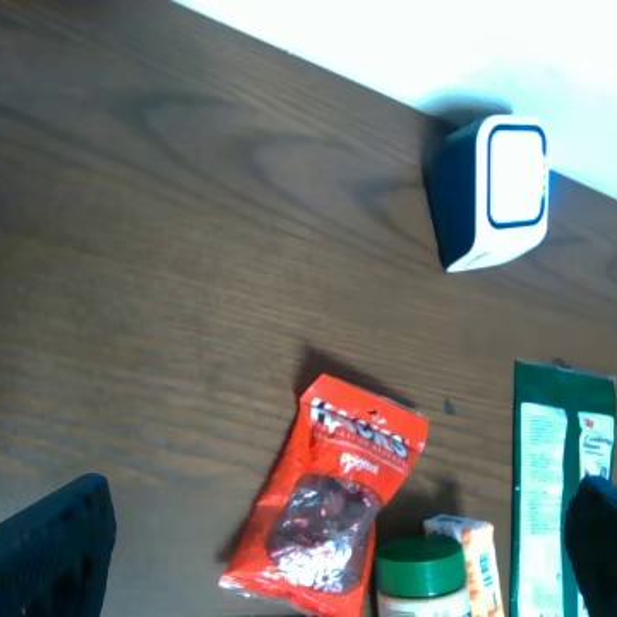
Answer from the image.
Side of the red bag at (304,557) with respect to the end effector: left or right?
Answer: left
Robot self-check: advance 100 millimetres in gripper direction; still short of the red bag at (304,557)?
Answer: yes
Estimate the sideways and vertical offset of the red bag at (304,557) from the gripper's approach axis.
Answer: left: 22 millimetres, down: 241 millimetres
